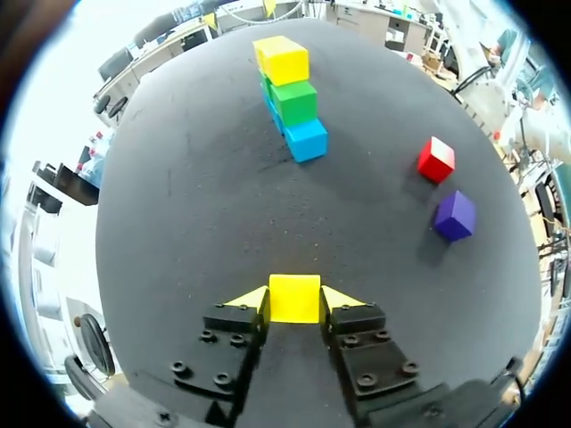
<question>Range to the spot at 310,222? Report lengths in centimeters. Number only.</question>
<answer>15.0</answer>
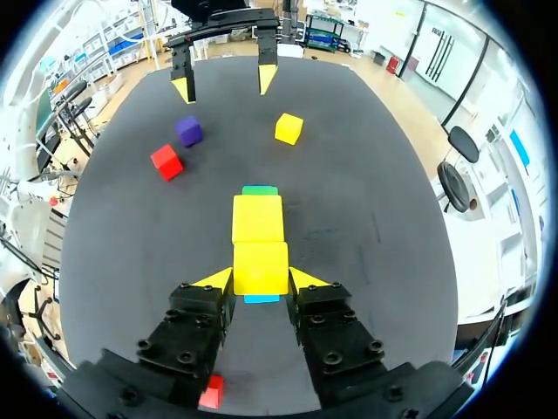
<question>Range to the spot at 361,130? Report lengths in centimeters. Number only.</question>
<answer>28.8</answer>
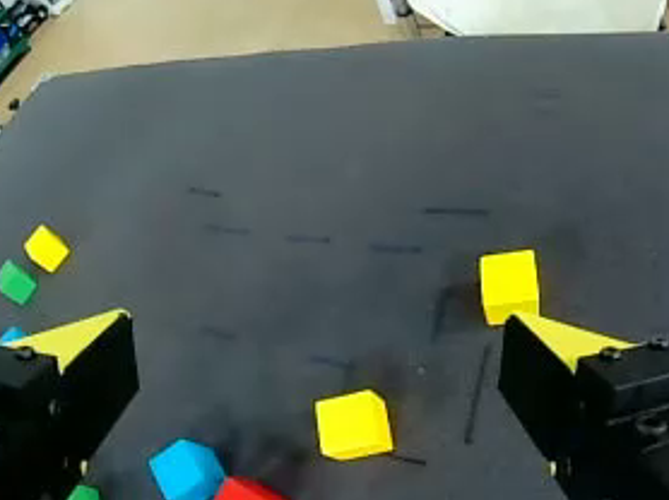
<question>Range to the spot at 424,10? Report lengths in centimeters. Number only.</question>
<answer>97.9</answer>
